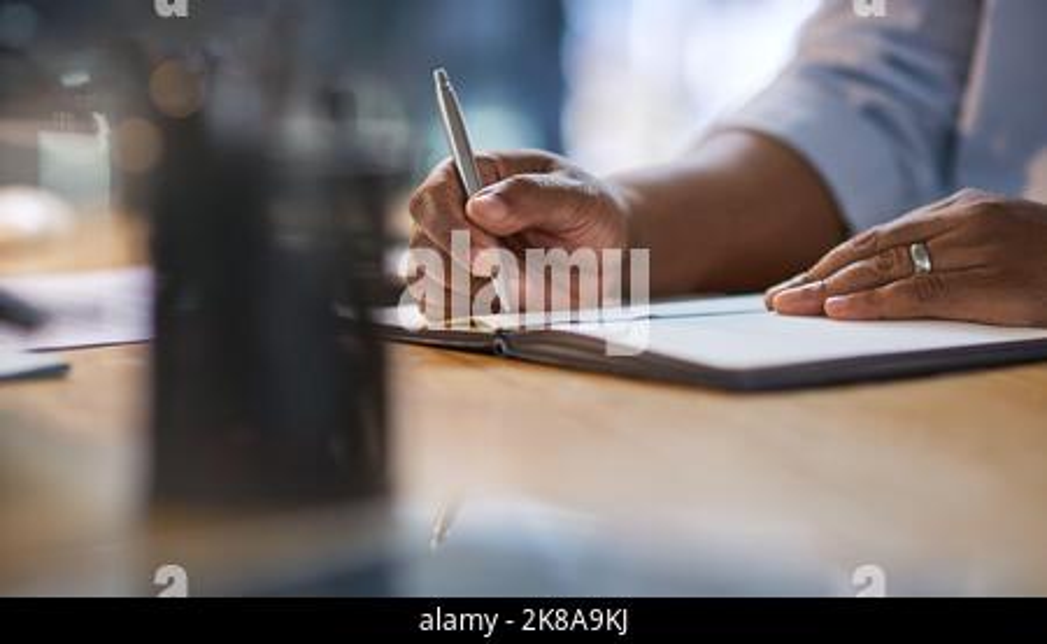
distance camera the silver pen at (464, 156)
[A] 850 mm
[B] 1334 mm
A
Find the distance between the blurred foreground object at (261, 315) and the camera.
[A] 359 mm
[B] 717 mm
B
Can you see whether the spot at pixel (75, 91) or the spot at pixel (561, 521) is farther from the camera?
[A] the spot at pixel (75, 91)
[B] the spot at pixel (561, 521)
A
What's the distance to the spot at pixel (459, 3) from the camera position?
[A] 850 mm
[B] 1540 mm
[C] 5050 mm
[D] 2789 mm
A
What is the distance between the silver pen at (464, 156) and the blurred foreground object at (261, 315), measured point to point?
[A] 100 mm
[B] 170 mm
B
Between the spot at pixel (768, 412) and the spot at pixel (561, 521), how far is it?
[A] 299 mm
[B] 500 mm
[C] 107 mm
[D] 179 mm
C
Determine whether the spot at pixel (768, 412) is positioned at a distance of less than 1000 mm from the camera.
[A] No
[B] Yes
B
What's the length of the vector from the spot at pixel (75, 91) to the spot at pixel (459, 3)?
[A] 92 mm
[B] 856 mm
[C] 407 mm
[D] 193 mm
D
